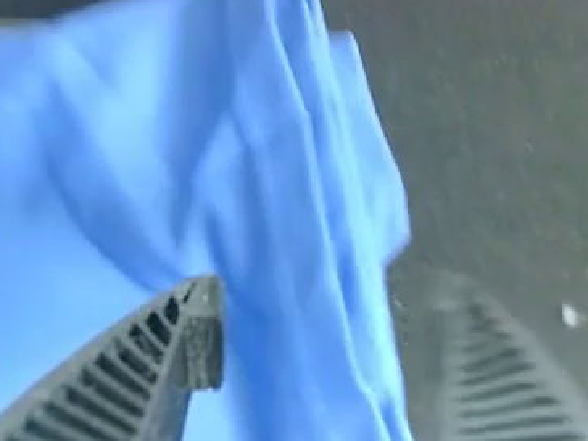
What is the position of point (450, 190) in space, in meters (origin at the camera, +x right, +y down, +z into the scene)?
(0.059, -0.011, 0.278)

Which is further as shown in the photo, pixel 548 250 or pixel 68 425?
pixel 548 250

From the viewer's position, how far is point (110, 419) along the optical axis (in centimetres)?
9.5

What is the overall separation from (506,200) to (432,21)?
77 mm

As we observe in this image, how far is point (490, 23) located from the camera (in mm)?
301

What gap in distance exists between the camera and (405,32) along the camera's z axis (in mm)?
286

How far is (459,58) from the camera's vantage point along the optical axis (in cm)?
29.2

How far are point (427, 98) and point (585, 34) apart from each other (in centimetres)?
8.7

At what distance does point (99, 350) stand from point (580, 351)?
22.6 centimetres

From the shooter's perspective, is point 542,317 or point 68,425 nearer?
point 68,425

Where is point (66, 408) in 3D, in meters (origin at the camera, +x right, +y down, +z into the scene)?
(-0.029, 0.024, 0.095)

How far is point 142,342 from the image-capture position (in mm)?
110

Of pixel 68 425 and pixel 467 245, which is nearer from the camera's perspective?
pixel 68 425

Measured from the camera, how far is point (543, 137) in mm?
298

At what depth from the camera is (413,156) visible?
276mm

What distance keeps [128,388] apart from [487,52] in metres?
0.240

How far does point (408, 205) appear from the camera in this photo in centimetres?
27.1
